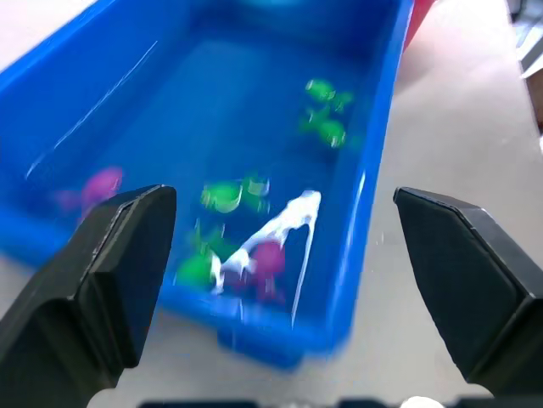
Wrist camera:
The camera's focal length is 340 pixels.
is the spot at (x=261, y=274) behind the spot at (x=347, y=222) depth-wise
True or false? True
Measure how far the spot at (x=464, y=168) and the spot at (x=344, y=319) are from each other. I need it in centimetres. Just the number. 20.9
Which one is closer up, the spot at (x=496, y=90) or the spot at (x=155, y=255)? spot at (x=155, y=255)
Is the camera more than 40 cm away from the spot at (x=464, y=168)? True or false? False
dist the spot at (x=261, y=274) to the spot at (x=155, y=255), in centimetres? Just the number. 10.2
